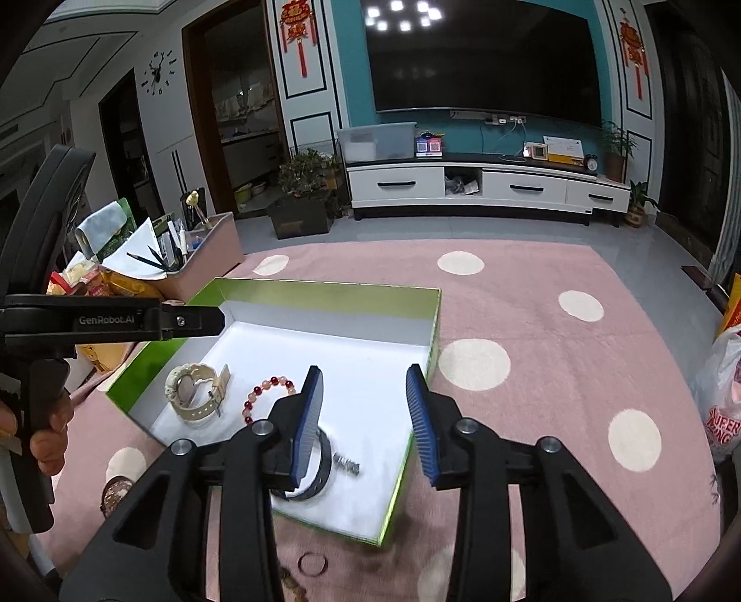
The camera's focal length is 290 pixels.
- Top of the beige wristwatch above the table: 4 cm
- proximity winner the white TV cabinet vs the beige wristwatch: The beige wristwatch
